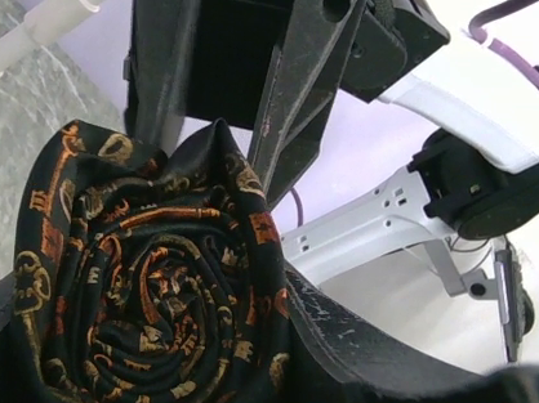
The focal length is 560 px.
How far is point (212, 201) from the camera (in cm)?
12.1
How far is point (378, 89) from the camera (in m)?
0.30
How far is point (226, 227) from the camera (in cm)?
11.5
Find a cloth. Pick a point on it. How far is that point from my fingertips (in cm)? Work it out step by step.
Where the fingertips would meet: pixel (167, 254), depth ≈ 14.9 cm
Cloth: pixel (152, 327), depth ≈ 10.0 cm
Ahead = object depth - fingertip depth = 10.0 - 14.9 = -4.9 cm
Right of the fingertips ≈ -0.1 cm
Down from the fingertips ≈ 0.7 cm
Distance = √(ahead² + right² + down²) = √((-4.9)² + (-0.1)² + 0.7²) = 5.0 cm
